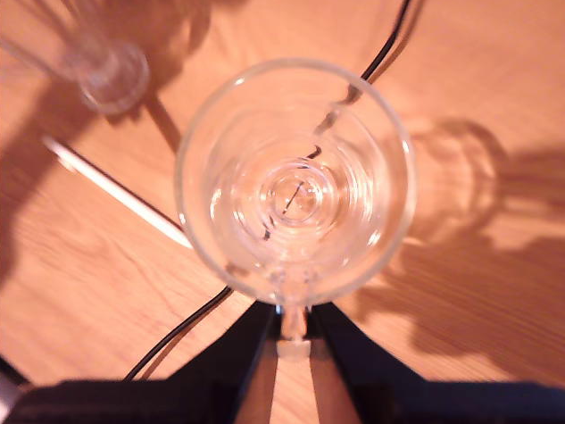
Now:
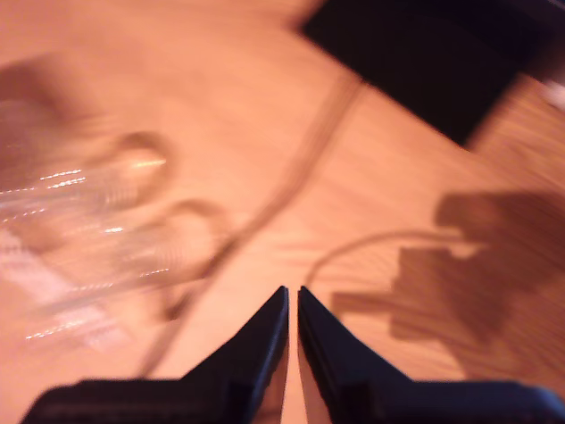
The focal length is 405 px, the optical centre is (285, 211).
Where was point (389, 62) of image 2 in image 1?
out of view
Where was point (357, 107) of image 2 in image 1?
out of view
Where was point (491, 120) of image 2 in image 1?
out of view
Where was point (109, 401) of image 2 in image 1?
on the gripper
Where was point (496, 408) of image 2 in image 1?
on the gripper
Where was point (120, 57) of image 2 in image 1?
out of view
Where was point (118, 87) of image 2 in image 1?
out of view
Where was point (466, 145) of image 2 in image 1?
out of view
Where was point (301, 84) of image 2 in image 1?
out of view
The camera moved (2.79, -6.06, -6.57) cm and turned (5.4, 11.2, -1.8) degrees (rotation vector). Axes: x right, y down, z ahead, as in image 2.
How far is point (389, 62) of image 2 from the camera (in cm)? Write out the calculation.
Match in image 1: out of view, so can't triangulate
Estimated depth ≈ 33.4 cm
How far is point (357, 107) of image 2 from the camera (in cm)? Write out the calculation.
Match in image 1: out of view, so can't triangulate
Estimated depth ≈ 33.4 cm
